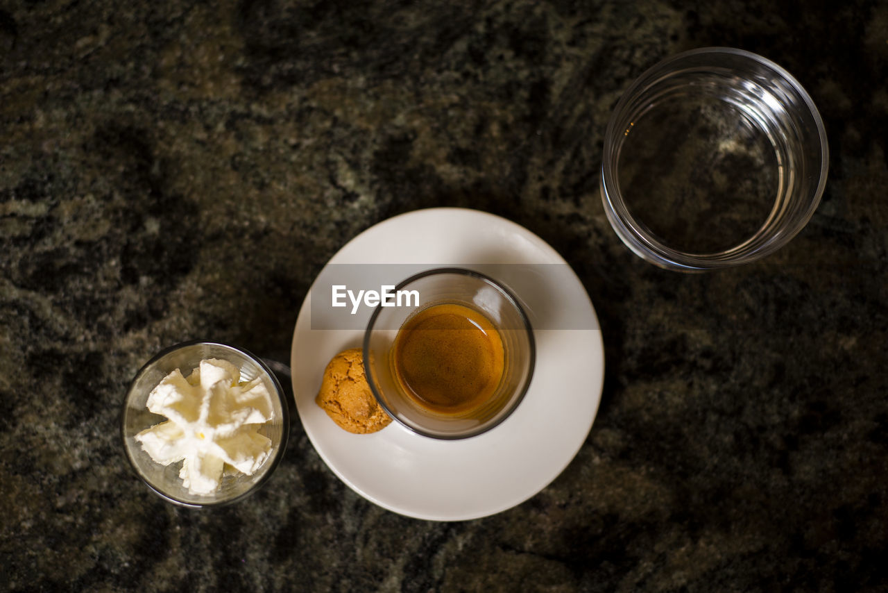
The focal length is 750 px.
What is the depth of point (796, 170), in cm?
30.7
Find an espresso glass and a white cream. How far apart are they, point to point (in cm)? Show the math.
Espresso glass: at (470, 298), depth: about 27.3 cm
White cream: at (209, 424), depth: about 25.6 cm
Difference across the image: about 10.0 cm
Depth difference = 27.3 - 25.6 = 1.7 cm
Straight-line distance = sqrt(difference across the image^2 + depth difference^2) = sqrt(10.0^2 + 1.7^2) = 10.1 cm
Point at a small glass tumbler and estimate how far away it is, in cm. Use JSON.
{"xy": [712, 161], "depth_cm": 30.9}
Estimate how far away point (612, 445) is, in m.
0.300
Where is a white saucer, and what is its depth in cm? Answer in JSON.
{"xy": [493, 450], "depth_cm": 27.6}
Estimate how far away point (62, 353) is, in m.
0.304
